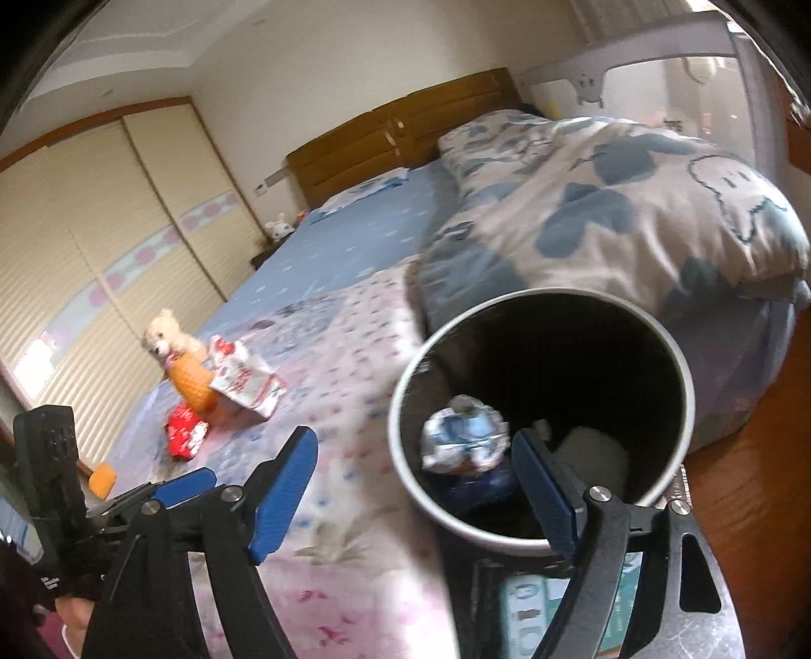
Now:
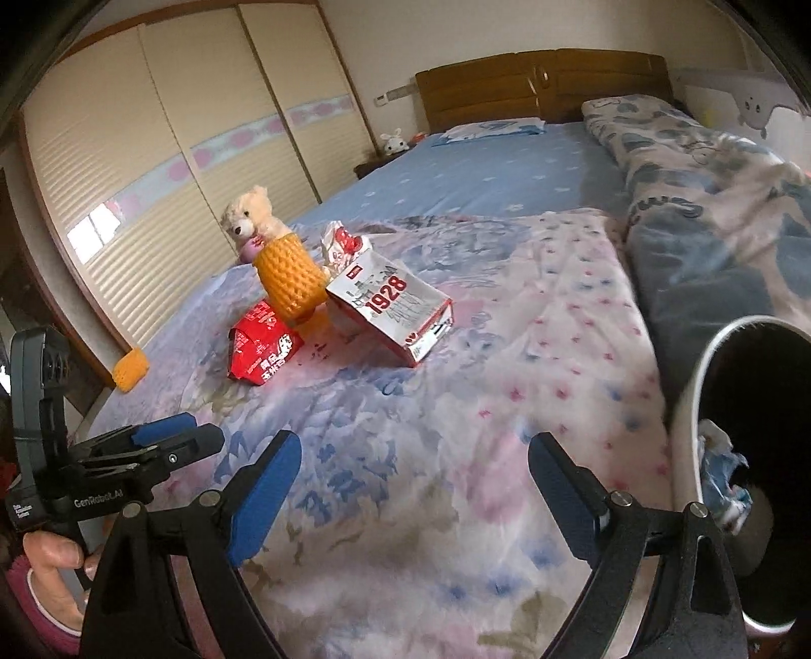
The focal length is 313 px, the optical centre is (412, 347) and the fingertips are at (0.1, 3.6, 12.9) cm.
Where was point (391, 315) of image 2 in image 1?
[245, 392]
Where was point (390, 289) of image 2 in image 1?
[242, 377]
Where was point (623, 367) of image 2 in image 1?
[378, 382]
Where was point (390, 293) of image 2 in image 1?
[243, 379]
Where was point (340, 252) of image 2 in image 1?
[222, 357]
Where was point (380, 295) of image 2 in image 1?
[238, 382]
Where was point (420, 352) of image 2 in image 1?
[266, 410]
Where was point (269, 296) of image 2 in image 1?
[184, 399]
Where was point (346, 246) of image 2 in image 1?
[225, 352]
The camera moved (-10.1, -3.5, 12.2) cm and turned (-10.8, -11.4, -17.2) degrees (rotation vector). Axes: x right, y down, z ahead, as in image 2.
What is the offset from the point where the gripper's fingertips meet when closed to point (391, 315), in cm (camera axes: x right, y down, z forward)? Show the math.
In image 1: (245, 392)
Lens distortion: too large to triangulate
Estimated depth ≈ 20.4 cm
Right of the camera = (x - centre x) · depth / focal length = (391 - 412) · 20.4 / 313 = -1.4 cm
Down from the camera = (y - centre y) · depth / focal length = (315 - 347) · 20.4 / 313 = -2.1 cm
Offset = (right, down, depth) - fingertips = (-1.4, -2.1, 20.4) - (0.1, 3.6, 12.9) = (-1.5, -5.7, 7.5) cm
Would the fingertips close on that exact spot? no
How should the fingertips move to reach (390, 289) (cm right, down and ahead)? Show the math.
In image 1: (242, 377)
Lens distortion: too large to triangulate
Estimated depth ≈ 21.5 cm
Right of the camera = (x - centre x) · depth / focal length = (390 - 412) · 21.5 / 313 = -1.5 cm
Down from the camera = (y - centre y) · depth / focal length = (289 - 347) · 21.5 / 313 = -4.0 cm
Offset = (right, down, depth) - fingertips = (-1.5, -4.0, 21.5) - (0.1, 3.6, 12.9) = (-1.6, -7.6, 8.6) cm
Would the fingertips close on that exact spot? no
